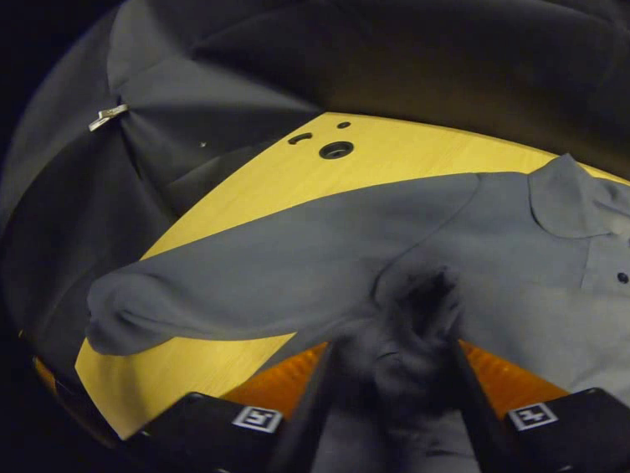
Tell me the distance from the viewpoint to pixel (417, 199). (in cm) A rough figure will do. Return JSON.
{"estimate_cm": 24}
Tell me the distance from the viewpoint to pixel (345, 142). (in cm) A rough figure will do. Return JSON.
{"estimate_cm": 39}
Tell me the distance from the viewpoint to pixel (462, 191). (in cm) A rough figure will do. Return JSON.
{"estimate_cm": 23}
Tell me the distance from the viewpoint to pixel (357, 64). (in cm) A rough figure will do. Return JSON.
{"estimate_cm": 32}
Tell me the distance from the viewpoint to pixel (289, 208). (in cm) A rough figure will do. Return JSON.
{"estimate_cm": 29}
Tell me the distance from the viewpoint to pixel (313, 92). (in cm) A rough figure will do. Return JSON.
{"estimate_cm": 44}
